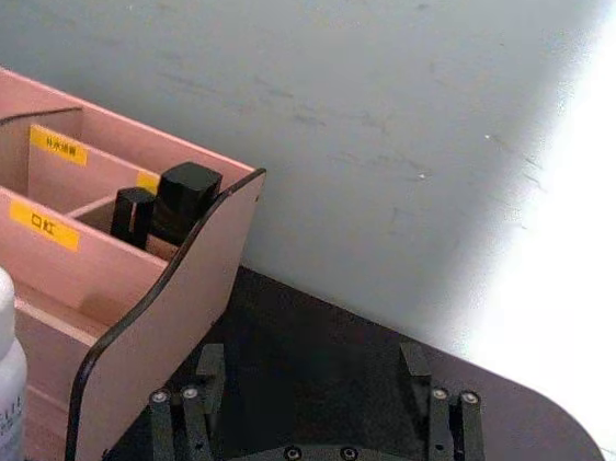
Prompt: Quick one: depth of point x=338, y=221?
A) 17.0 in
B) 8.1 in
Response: A)

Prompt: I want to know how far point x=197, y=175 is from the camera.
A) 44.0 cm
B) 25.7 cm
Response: B)

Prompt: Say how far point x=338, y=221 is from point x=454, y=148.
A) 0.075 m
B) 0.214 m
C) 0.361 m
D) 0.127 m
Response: D)

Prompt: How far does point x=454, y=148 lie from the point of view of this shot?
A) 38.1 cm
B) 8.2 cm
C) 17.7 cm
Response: A)

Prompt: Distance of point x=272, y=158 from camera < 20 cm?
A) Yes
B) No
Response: B)

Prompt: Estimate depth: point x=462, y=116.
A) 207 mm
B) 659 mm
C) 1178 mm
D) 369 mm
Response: D)

